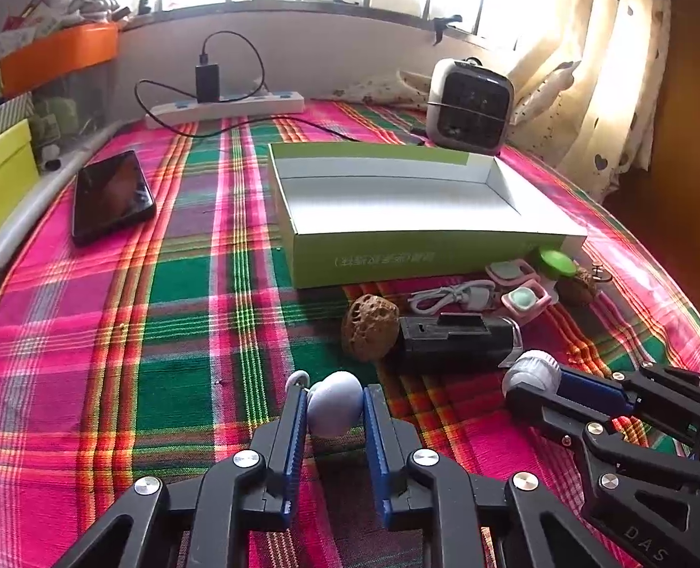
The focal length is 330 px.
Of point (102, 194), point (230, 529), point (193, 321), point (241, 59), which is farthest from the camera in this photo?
point (241, 59)

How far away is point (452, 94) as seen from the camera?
1.223ft

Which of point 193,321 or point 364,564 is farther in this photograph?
point 193,321

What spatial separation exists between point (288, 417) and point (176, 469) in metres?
0.057

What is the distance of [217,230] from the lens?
21.3cm

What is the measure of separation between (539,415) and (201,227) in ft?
0.760

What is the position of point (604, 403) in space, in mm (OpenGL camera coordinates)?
(121, -52, -113)

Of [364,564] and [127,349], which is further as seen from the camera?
[127,349]

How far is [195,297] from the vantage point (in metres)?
0.167

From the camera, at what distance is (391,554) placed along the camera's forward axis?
0.288 feet

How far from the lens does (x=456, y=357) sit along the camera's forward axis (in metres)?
0.141

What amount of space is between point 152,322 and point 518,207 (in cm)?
32.5

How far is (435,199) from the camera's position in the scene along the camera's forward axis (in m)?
0.283

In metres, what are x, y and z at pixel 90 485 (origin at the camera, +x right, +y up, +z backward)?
(-0.105, -0.080, -0.083)

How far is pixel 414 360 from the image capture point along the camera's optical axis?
0.139 metres

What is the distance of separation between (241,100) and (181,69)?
205mm

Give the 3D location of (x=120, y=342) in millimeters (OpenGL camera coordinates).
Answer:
(-117, -28, -137)

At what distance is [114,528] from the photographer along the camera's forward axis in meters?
0.042

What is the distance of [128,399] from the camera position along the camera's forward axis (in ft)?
0.384

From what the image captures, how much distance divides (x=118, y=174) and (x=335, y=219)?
0.222 meters

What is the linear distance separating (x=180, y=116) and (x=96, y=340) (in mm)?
416

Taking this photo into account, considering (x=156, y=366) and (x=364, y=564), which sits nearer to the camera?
(x=364, y=564)

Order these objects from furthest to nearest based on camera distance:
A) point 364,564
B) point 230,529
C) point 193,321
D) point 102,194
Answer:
point 102,194, point 193,321, point 364,564, point 230,529
